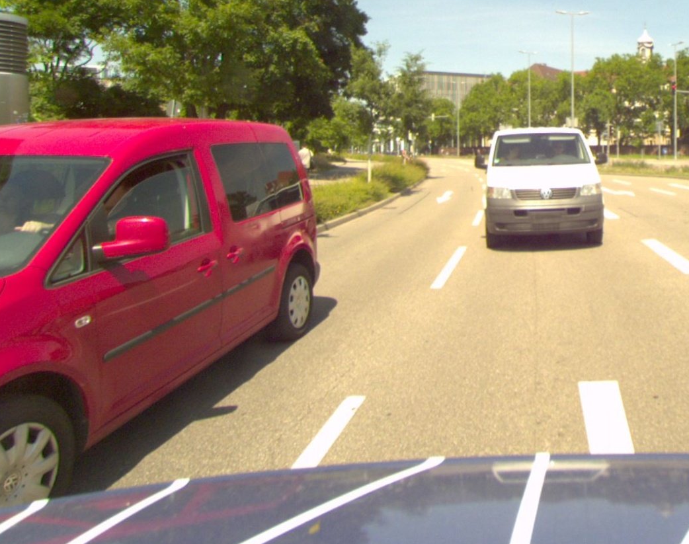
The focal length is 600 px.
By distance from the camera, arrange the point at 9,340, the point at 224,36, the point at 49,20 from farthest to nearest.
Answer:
the point at 49,20 → the point at 224,36 → the point at 9,340

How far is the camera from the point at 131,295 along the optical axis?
11.2ft

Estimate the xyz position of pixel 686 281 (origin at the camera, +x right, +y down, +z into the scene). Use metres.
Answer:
(4.05, 0.24, 6.59)

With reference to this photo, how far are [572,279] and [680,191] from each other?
14.4 m

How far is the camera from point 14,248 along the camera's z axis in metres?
4.62

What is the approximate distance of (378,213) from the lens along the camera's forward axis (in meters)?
17.5

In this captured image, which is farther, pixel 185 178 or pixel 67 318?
pixel 185 178

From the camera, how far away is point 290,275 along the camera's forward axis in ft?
17.9

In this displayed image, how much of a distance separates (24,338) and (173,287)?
0.97 m

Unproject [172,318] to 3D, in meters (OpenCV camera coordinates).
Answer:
(-0.86, 0.22, 3.93)

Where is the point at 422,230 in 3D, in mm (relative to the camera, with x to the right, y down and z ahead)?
(1670, -842, 13111)

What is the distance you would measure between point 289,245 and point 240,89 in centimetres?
522

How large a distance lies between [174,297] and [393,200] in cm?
1651

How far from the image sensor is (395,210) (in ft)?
59.0

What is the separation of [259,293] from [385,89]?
17.1 metres

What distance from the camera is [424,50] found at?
30882 millimetres

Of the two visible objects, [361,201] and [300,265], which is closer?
[300,265]

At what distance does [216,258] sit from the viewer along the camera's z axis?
4.39 m

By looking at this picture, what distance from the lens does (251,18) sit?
9.35 m

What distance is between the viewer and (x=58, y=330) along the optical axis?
10.7 feet

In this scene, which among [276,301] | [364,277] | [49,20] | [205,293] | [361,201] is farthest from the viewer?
[49,20]

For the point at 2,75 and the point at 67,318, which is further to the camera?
the point at 2,75

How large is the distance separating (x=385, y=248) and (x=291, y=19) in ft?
68.0
